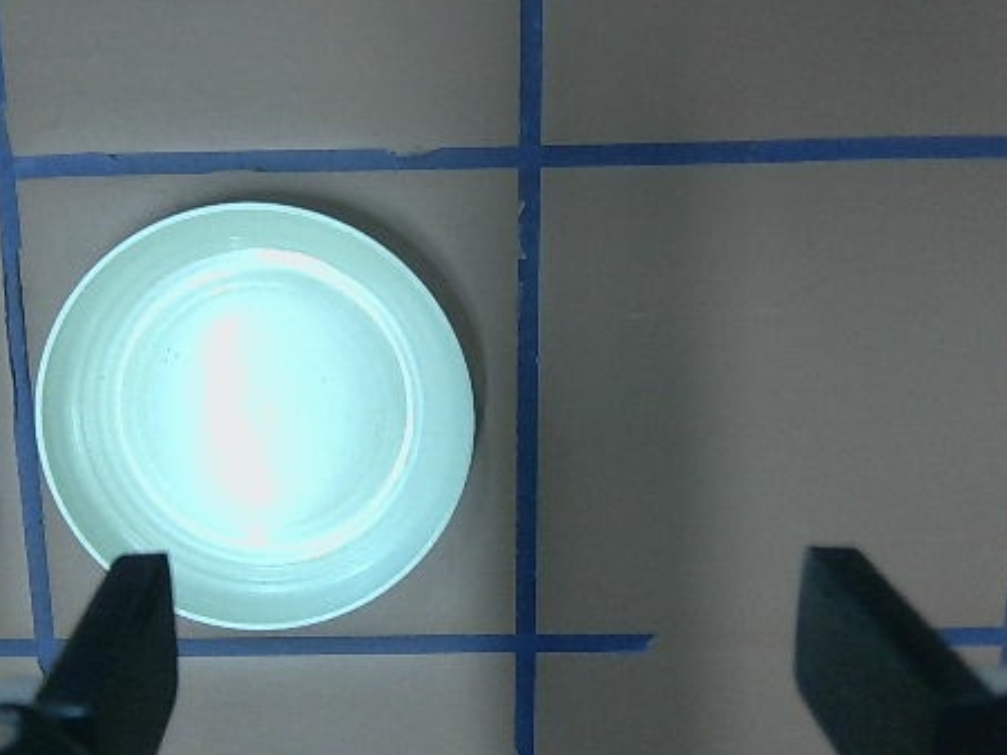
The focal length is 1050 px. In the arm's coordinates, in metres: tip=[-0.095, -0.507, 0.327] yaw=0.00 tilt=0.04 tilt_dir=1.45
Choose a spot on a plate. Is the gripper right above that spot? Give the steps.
Plate: pixel (253, 407)
Spot straight below the gripper: (447, 292)
Error right in the image ≈ -0.090 m
Error up in the image ≈ -0.052 m
Image right, in the arm's axes = (cos(yaw), sin(yaw)) = (cos(0.00), sin(0.00)) = (1.000, 0.000)
Image up, in the arm's axes = (-sin(yaw), cos(yaw)) = (0.000, 1.000)
Move = error right × image right + error up × image up = -0.090 × (1.000, 0.000) + (-0.052) × (0.000, 1.000) = (-0.090, -0.052) m
New position = tip + move = (-0.095, -0.507) + (-0.090, -0.052) = (-0.185, -0.559) m
Length of the move = √((-0.090)² + (-0.052)²) = 0.104 m
Lined up (within 0.02 m)? 0.104 ≥ 0.02, so no
